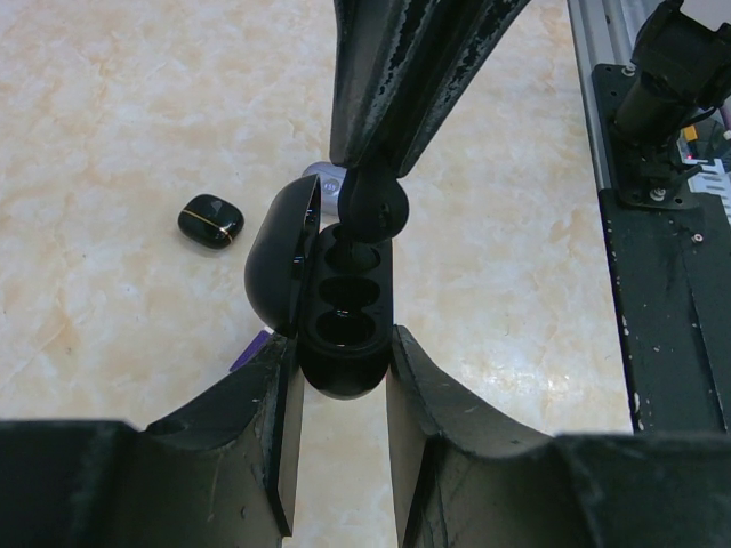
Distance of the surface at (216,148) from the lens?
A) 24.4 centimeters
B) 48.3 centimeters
B
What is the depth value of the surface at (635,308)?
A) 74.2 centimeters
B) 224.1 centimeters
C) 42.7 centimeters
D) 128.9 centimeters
C
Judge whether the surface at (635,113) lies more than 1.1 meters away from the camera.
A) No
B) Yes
A
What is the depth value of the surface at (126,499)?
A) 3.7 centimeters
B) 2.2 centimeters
A
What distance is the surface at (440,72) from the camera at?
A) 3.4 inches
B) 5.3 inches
A
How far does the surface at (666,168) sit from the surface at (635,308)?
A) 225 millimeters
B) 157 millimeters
B
